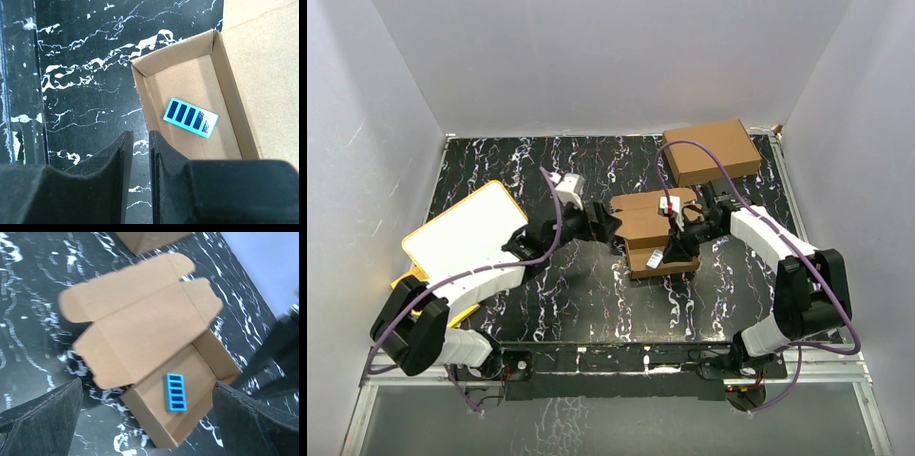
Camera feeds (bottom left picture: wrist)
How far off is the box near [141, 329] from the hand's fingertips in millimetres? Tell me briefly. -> 160 mm.
